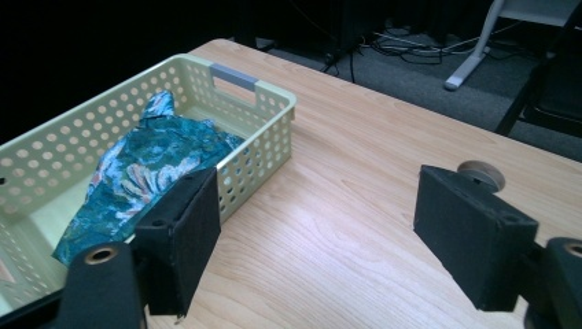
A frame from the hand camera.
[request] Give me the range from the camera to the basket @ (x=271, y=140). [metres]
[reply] 0.317 metres.
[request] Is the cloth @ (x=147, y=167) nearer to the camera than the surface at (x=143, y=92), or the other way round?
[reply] The cloth @ (x=147, y=167).
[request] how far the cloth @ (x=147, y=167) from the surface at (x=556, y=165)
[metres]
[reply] 0.457 metres.
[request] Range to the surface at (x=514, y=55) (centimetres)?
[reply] 175.6 centimetres.
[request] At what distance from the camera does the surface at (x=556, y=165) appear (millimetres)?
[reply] 345 millimetres.
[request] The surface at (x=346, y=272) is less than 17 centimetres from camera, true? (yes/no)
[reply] No.
